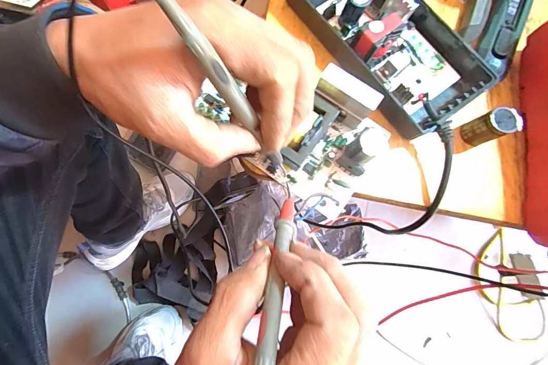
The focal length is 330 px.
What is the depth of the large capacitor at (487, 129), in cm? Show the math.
Edge pixels: (460, 136), (521, 115)
Actual size ≈ 5.2 cm
Apparent size = √((521 - 460)² + (136 - 115)²) = 65 px
Distance from the camera = focal length × actual size / apparent size = 330 × 5.2 / 65 = 26.4 cm
